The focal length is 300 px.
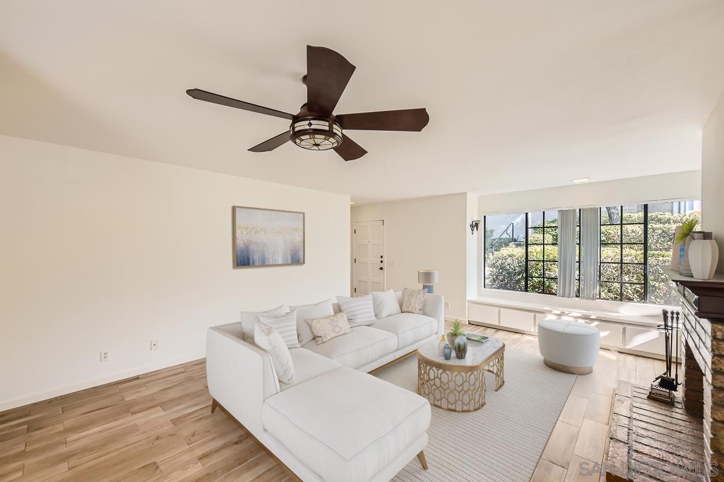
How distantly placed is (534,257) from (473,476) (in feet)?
14.7

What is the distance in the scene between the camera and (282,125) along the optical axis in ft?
8.07

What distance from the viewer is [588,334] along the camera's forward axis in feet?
11.3

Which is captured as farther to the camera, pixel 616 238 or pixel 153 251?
pixel 616 238

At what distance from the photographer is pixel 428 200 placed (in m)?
6.22

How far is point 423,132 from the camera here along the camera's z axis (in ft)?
8.55

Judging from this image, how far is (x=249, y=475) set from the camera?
1.98 metres

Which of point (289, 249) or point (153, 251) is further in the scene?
point (289, 249)

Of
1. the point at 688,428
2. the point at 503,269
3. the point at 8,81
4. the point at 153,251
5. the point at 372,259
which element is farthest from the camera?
the point at 372,259

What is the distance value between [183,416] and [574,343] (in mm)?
4119

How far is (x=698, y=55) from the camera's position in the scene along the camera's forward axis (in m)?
1.56

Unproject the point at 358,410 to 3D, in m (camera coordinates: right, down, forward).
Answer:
(-0.02, 1.00, 1.77)

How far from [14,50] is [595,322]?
6.23 m

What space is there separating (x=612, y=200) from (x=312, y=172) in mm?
4581

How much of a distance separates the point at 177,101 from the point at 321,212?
11.7 feet

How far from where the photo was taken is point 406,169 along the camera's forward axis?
3.90 meters

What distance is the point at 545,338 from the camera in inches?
145

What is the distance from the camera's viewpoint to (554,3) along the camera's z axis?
4.00 ft

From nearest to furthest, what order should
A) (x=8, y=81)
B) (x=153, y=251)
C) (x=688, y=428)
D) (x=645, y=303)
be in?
(x=8, y=81), (x=688, y=428), (x=153, y=251), (x=645, y=303)

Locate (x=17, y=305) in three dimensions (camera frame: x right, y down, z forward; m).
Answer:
(-3.21, 0.60, 2.80)

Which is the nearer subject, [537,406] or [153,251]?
[537,406]

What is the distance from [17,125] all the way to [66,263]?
131 centimetres

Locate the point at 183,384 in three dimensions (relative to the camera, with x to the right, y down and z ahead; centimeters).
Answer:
(-193, 155, 324)
